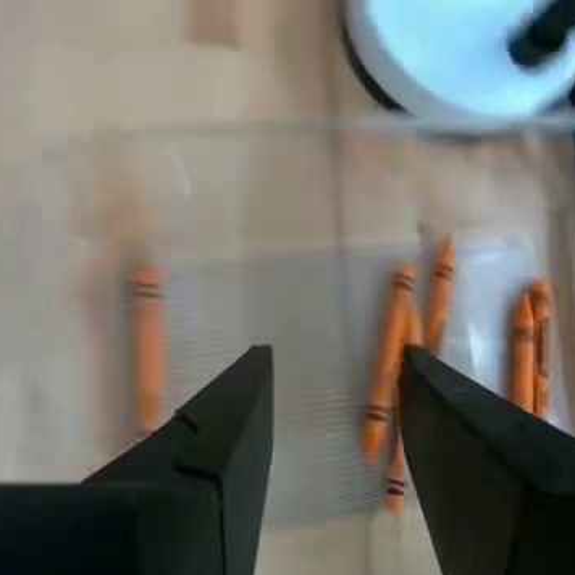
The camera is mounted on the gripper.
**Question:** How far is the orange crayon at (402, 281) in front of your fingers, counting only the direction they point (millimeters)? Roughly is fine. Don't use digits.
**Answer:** one hundred forty-four millimetres

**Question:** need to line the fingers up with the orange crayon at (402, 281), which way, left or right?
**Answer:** right

